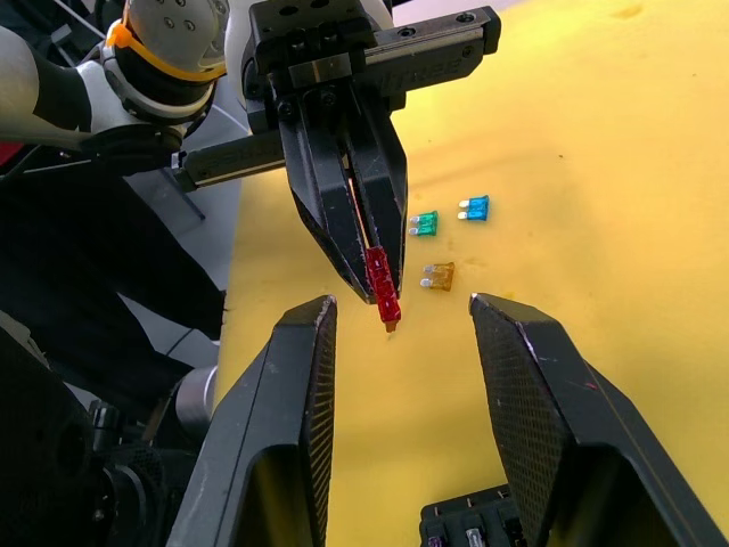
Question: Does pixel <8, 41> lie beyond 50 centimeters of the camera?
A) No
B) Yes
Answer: A

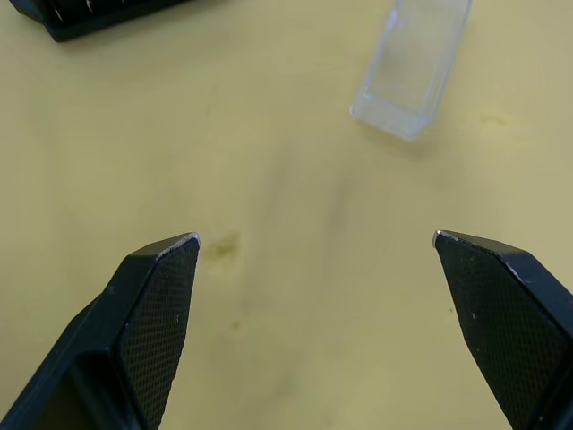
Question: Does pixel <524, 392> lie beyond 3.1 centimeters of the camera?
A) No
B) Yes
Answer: B

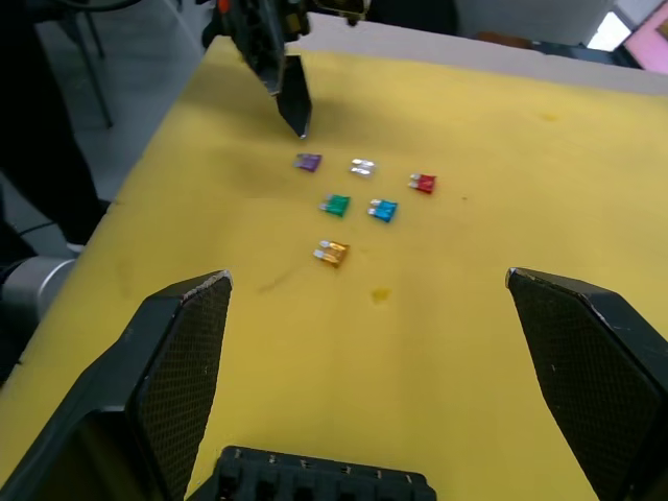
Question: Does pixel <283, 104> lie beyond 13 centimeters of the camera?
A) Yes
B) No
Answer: A

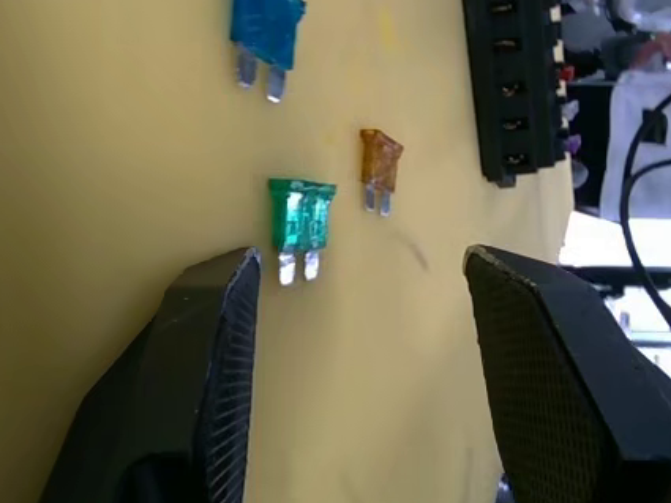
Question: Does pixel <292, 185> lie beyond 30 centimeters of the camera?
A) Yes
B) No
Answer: B

